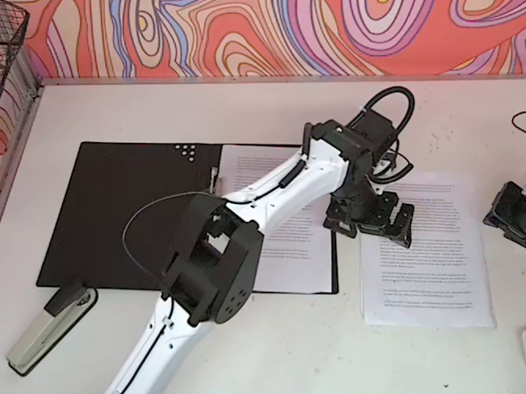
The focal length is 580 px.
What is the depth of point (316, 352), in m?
0.87
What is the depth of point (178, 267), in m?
0.65
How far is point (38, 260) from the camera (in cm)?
95.7
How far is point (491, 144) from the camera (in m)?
1.13
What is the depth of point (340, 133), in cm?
77.9
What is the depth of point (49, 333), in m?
0.86
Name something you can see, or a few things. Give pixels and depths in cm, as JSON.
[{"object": "black silver stapler", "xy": [43, 337], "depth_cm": 84.6}]
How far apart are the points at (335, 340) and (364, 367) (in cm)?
5.7
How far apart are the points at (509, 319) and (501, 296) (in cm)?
3.9
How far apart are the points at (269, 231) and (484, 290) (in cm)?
47.9
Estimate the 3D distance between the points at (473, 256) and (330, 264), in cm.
24.8
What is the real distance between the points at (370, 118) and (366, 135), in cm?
2.8
